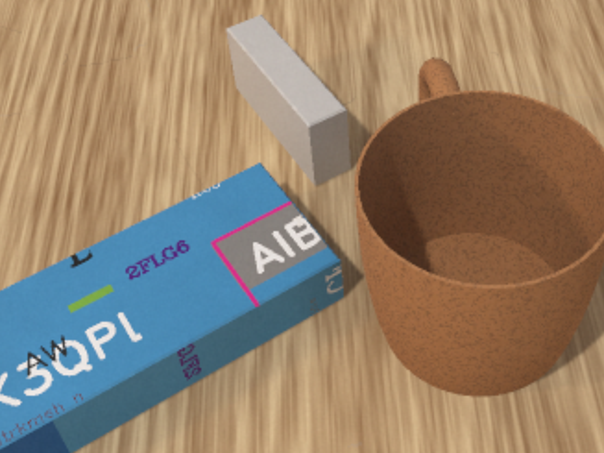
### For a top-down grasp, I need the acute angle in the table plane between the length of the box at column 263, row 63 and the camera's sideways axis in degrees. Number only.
60

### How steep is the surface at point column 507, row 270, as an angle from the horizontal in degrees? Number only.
0

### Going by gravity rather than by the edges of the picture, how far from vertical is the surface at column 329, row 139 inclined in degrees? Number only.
0

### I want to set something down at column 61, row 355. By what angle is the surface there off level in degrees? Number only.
0

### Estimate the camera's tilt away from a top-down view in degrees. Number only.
39

